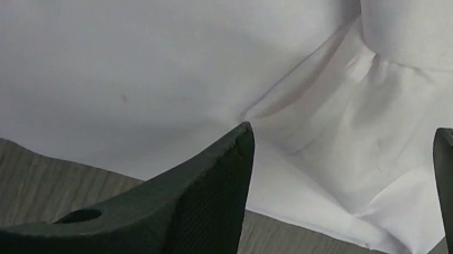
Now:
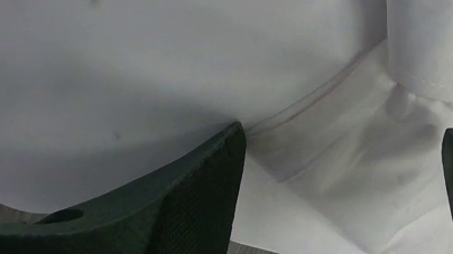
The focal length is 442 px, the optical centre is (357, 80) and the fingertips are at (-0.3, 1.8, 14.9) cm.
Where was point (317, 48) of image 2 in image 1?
[303, 21]
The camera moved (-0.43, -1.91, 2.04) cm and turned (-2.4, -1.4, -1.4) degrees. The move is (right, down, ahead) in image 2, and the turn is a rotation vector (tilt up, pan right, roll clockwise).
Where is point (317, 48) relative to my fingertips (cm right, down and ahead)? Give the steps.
Match in image 1: (303, 21)
Lens distortion: small
Corrected for the turn = (303, 21) rotated by (2.4, 1.4, 1.4) degrees = (315, 1)
Parallax in y = 1 - 48 = -47 px
Pixels from centre = 1 - 80 = -79 px
Depth = (focal length × move down - pixels from centre × move ahead) / parallax = (442 × (-1.91) - (-79) × 2.04) / (-47) = (-844.22 - (-161.16)) / (-47) = -683.06 / (-47) = 14.5 cm
Right of the camera = (x - centre x) × depth / focal length = (317 - 357) × 14.5 / 442 = -1.3 cm
Down from the camera = (y - centre y) × depth / focal length = (48 - 80) × 14.5 / 442 = -1.0 cm
From the fingertips = (right, down, depth) - fingertips = (-1.3, -1.0, 14.5) - (-0.3, 1.8, 14.9) = (-1.0, -2.8, -0.4) cm
If I closed now, would that point be between the fingertips? no
